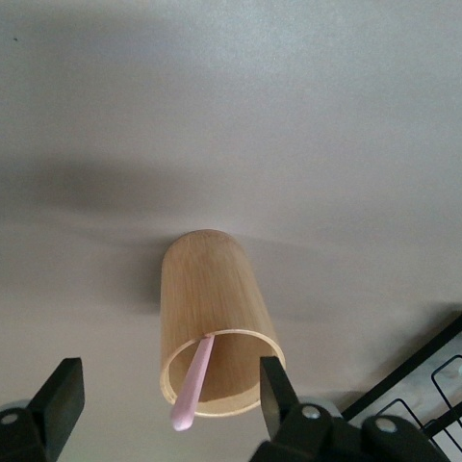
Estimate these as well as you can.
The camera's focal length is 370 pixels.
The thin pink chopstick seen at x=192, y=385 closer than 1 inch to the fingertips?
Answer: yes
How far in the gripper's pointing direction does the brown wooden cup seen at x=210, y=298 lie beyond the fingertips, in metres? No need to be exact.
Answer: 0.08 metres
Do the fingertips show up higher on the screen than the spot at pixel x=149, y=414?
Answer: yes
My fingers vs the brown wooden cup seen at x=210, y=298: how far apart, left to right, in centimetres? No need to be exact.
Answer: right by 2 centimetres
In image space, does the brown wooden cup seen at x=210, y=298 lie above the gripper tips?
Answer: yes
